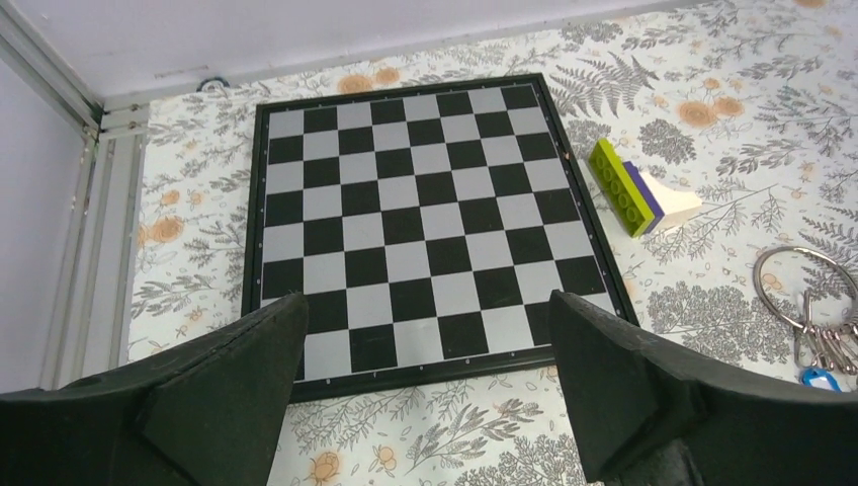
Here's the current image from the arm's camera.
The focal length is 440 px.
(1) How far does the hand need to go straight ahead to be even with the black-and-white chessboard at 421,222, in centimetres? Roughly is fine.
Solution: 19cm.
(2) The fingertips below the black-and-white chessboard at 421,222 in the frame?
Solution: Yes.
